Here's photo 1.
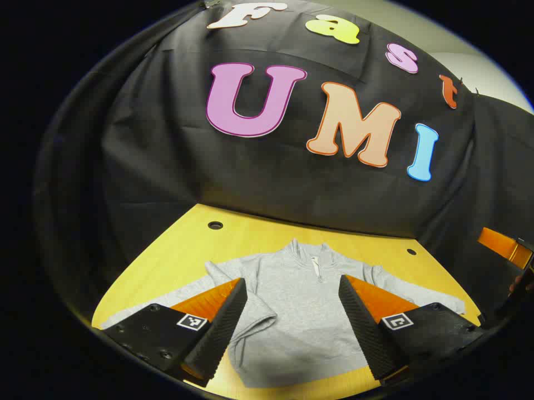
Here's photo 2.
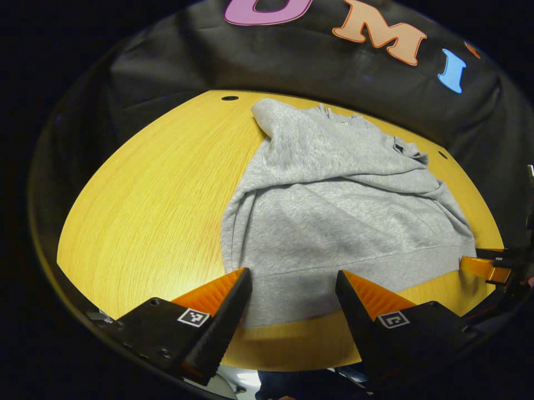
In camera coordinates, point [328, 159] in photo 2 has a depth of 228 millimeters.
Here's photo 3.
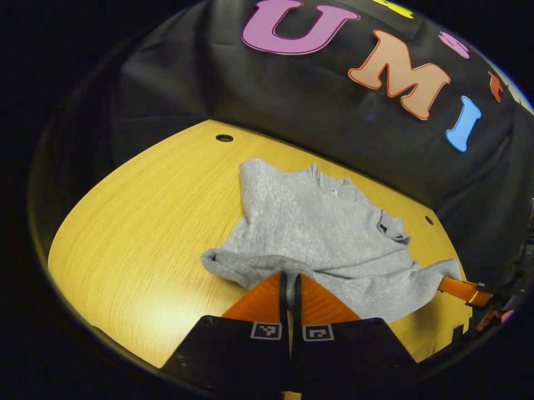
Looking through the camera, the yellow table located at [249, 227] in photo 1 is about 641 millimeters away.
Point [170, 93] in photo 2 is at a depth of 491 millimeters.
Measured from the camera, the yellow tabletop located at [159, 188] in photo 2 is 209 millimeters away.
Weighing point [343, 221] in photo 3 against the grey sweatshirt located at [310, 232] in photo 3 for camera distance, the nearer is the grey sweatshirt located at [310, 232] in photo 3.
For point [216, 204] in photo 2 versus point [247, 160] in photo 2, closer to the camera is point [216, 204] in photo 2.
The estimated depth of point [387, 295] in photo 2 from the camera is 82 millimeters.
